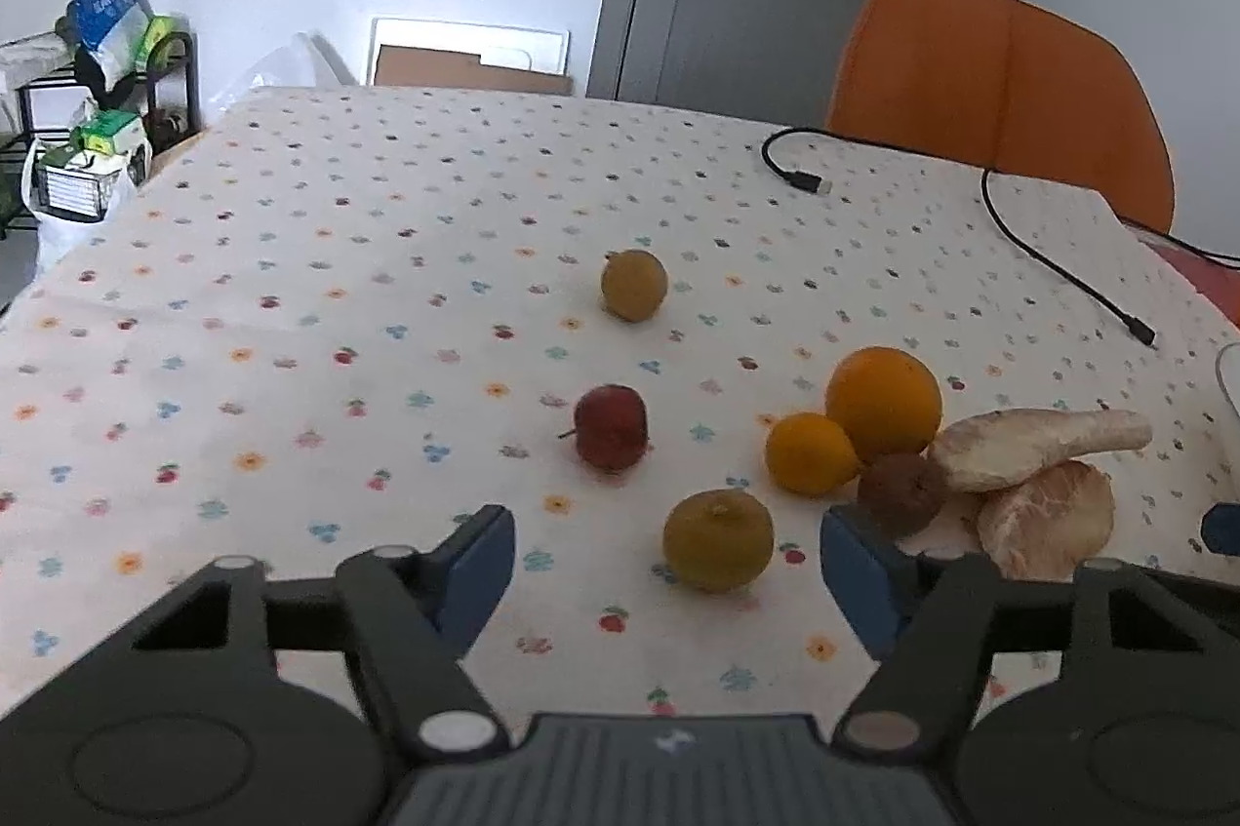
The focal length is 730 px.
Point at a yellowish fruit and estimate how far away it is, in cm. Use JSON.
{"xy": [633, 284], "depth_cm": 26.1}
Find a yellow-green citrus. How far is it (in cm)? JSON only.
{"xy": [719, 540], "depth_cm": 16.8}
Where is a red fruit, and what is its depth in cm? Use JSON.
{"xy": [612, 428], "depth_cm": 19.6}
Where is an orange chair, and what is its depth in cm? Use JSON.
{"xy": [1002, 87], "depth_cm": 71.6}
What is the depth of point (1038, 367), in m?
0.301
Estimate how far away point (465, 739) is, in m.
0.057
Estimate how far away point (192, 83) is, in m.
1.380
